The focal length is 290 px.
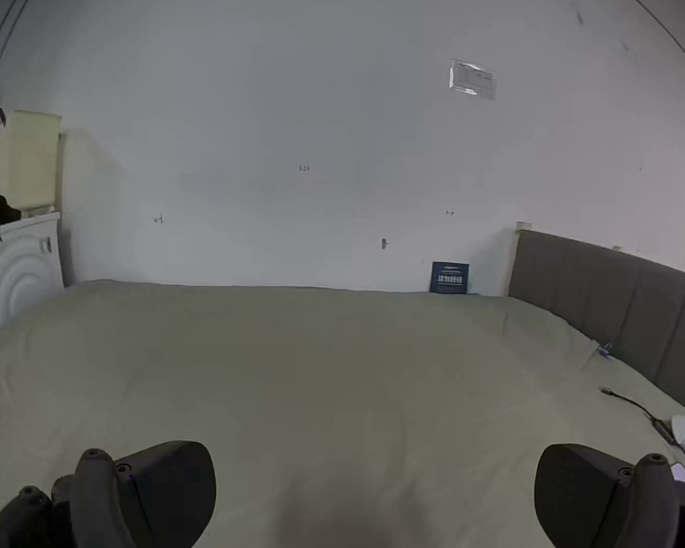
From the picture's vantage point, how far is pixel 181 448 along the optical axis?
6.8 cm

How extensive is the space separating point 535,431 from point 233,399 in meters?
0.51

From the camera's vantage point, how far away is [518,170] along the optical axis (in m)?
1.10

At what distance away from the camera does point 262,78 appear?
0.99 metres

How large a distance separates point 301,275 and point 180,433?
2.826 feet

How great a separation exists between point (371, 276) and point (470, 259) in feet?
1.48

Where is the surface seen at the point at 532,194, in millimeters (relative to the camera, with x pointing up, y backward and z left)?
(398, -1123, -868)

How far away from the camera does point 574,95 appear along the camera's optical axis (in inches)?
39.00

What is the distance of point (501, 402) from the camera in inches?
17.02

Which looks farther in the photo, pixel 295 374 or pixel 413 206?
pixel 413 206

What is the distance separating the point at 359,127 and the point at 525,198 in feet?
2.64

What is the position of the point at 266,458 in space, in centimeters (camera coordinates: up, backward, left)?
(-24.0, -32.4, 10.9)

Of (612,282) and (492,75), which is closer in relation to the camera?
(612,282)

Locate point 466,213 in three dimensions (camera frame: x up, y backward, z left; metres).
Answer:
(0.271, -1.142, -0.521)

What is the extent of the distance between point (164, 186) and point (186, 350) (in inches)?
33.16

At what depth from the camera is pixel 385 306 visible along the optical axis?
3.029 feet

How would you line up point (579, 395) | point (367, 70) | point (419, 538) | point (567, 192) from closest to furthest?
point (419, 538) → point (579, 395) → point (367, 70) → point (567, 192)

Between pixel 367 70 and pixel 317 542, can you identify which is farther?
pixel 367 70

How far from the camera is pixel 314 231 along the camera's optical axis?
1.14 meters

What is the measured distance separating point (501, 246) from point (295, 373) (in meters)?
1.09

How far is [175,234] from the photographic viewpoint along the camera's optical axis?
1.11 meters

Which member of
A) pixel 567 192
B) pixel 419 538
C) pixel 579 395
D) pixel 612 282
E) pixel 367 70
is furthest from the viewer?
pixel 567 192

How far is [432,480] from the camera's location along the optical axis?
290 mm
